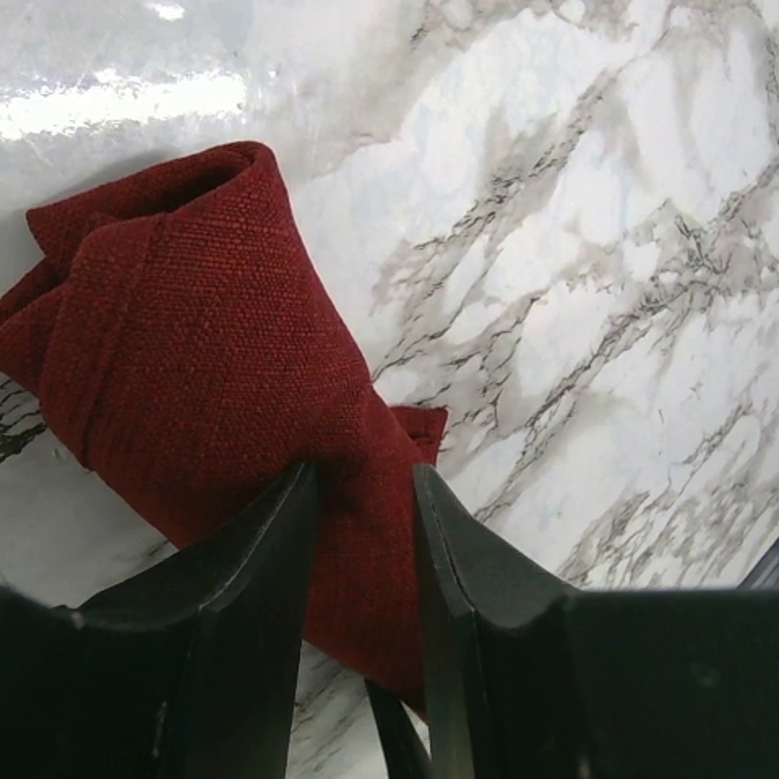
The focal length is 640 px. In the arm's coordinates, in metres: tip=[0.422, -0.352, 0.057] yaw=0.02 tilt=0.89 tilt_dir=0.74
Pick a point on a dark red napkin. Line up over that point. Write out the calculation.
Dark red napkin: pixel (184, 349)
Spot straight below the gripper: (357, 475)
Gap right in the picture ≈ -0.035 m
Gap up in the picture ≈ 0.036 m
Picture right, in the arm's axes = (cos(yaw), sin(yaw)) = (cos(0.02), sin(0.02)) = (1.000, 0.020)
Picture up, in the arm's axes = (-sin(yaw), cos(yaw)) = (-0.020, 1.000)
Move = gap right × picture right + gap up × picture up = -0.035 × (1.000, 0.020) + 0.036 × (-0.020, 1.000) = (-0.036, 0.035) m
Goal = tip + move = (0.422, -0.352) + (-0.036, 0.035) = (0.386, -0.317) m
Distance to move = √((-0.036)² + 0.035²) = 0.050 m
Lined up before moving (within 0.02 m)? 0.050 ≥ 0.02, so no
